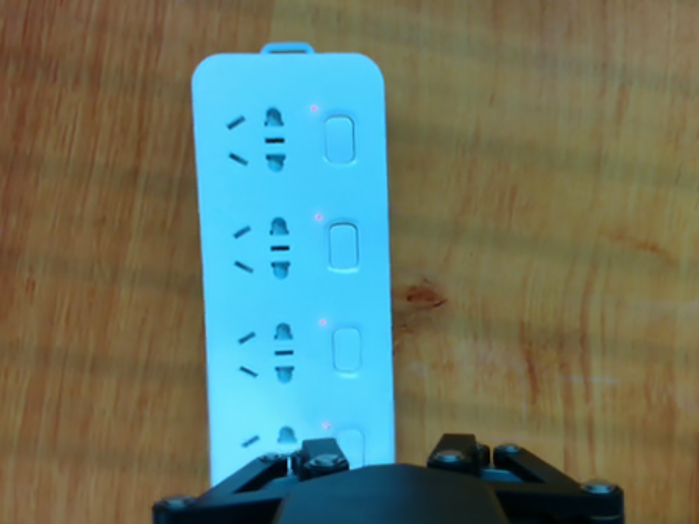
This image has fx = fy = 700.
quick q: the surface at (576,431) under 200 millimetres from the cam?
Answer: Nope
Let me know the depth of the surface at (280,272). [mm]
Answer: 284
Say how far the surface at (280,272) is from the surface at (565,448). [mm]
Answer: 158
